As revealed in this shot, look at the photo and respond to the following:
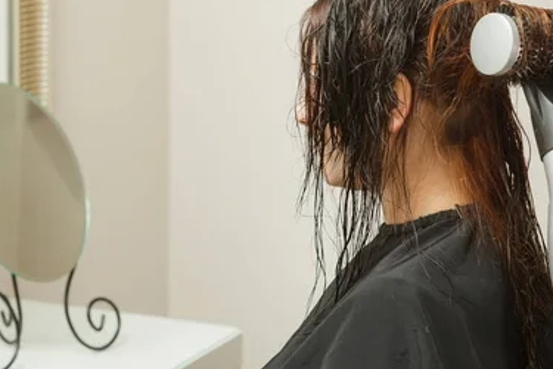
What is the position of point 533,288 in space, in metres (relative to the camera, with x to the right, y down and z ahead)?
(0.29, 0.12, 1.25)

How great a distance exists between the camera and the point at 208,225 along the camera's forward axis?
2590mm

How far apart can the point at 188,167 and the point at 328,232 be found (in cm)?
39

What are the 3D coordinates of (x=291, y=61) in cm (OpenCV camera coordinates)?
(3, -27, 242)

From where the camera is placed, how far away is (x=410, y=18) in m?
1.21

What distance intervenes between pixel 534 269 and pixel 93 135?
4.29 ft

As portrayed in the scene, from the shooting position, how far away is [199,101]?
2545 millimetres

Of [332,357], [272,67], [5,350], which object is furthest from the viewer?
[272,67]

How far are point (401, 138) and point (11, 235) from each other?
802 millimetres

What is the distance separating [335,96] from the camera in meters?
1.26

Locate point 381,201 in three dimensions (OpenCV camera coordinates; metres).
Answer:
(0.13, 0.02, 1.34)

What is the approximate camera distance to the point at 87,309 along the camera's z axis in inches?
74.4

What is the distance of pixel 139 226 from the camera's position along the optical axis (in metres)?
2.54

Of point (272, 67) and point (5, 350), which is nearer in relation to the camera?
point (5, 350)

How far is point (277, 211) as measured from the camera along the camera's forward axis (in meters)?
2.49

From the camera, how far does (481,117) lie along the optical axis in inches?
50.0

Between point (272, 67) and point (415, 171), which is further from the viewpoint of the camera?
point (272, 67)

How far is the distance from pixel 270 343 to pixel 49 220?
0.85m

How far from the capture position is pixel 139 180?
252 centimetres

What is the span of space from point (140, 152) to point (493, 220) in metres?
1.39

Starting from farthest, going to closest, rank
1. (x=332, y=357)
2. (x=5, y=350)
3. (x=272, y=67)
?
(x=272, y=67)
(x=5, y=350)
(x=332, y=357)

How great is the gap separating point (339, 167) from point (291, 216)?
3.73ft

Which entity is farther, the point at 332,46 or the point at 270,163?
the point at 270,163
